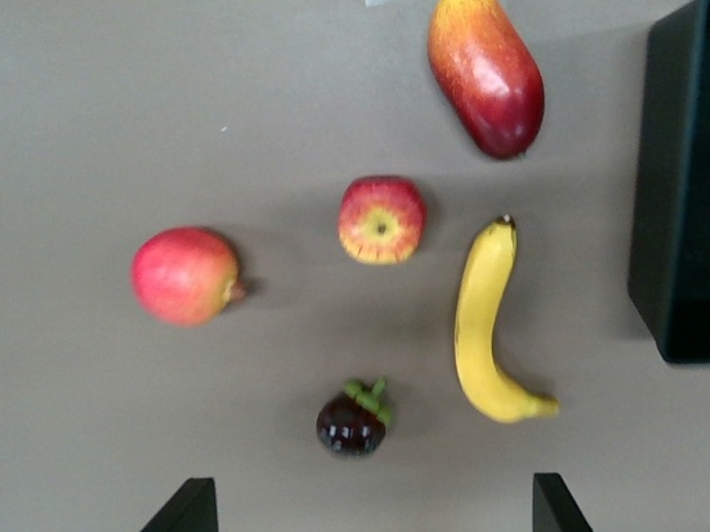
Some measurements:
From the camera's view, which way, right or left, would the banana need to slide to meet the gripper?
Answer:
Left.
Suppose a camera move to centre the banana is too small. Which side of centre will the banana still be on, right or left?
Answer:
Right.
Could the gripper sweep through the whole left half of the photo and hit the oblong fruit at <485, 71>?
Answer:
No.
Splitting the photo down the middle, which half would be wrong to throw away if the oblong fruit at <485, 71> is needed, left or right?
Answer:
Right.
